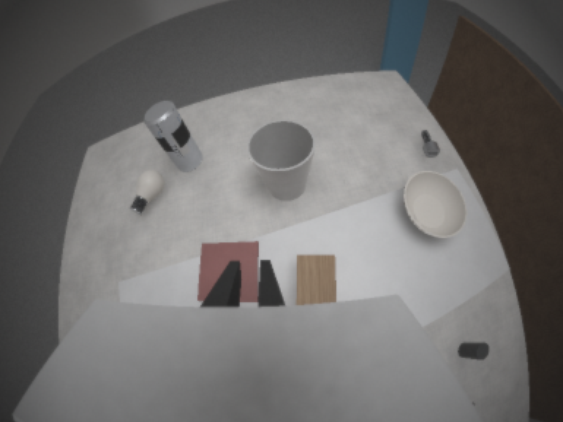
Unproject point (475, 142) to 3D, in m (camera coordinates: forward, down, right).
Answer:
(0.480, -0.183, 0.501)

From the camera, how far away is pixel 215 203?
0.39 m

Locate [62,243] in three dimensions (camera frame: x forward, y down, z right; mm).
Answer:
(1215, 204, -1522)

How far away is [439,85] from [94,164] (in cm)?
96.2

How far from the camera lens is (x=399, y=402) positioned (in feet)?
0.11

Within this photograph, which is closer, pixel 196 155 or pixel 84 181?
pixel 196 155

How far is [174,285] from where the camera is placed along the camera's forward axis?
33.2 cm

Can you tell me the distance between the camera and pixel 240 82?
64.79 inches

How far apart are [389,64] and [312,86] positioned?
1303 millimetres

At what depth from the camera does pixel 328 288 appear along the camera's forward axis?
28.3 cm

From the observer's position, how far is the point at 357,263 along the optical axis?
12.65 inches

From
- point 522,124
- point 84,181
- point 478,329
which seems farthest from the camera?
point 84,181

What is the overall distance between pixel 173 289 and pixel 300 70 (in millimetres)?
1786

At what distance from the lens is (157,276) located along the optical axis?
34.1cm

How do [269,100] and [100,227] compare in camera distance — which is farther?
[269,100]

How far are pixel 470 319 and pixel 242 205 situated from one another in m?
0.40

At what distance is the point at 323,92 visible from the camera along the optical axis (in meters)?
0.48
